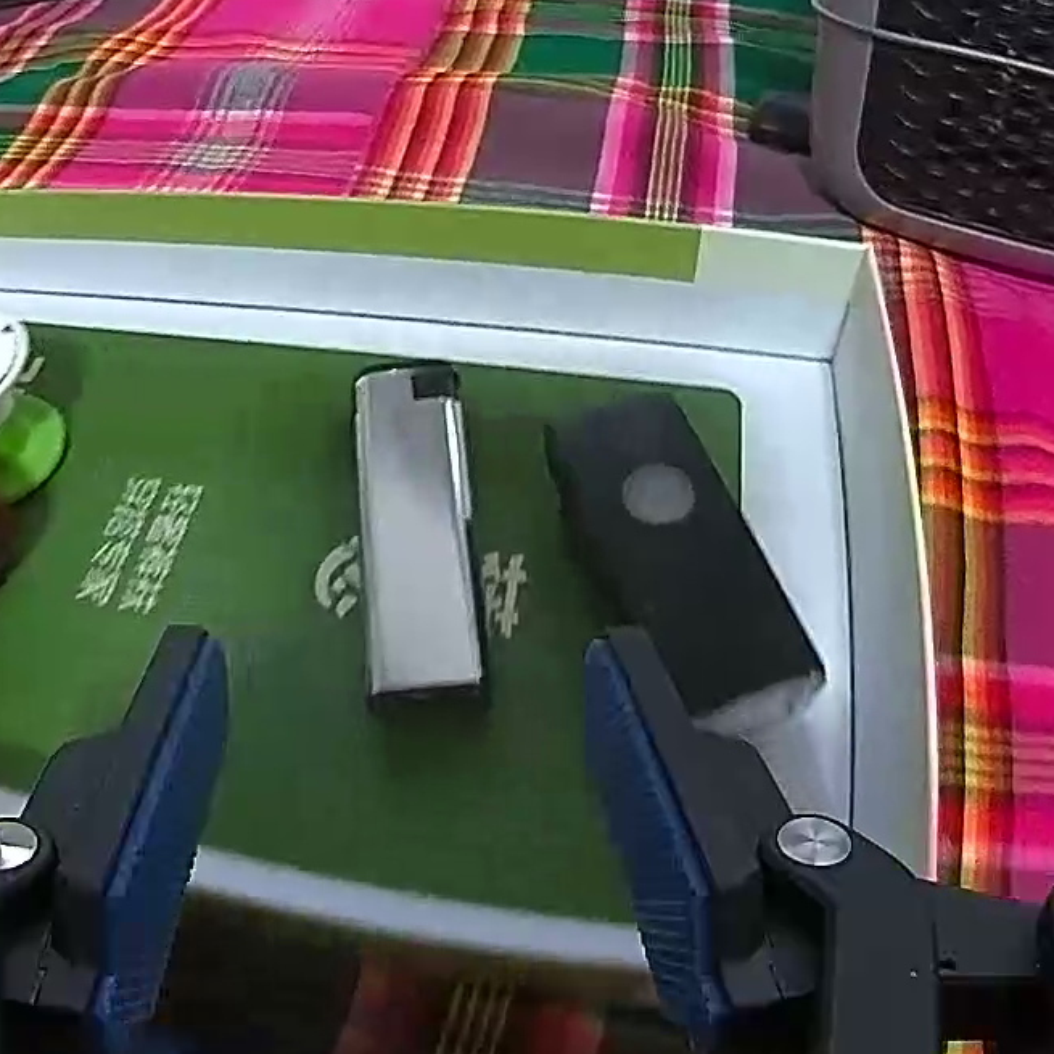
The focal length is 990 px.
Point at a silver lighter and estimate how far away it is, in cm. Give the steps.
Position in the image: (415, 535)
Endpoints: (358, 540), (471, 532)
Size in the image = √((471 - 358)² + (540 - 532)²) = 113 px
Real size ≈ 2.1 cm
Depth = focal length · real size / size in the image = 990 · 2.1 / 113 = 18.4 cm
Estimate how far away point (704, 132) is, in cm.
27.1
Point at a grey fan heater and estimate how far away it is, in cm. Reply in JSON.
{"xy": [1040, 4], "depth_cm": 17.4}
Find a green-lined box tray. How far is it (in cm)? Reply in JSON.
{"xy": [871, 454], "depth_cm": 17.3}
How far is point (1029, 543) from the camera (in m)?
0.175
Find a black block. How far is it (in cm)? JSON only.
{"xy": [678, 559], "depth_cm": 15.8}
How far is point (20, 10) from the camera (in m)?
0.408
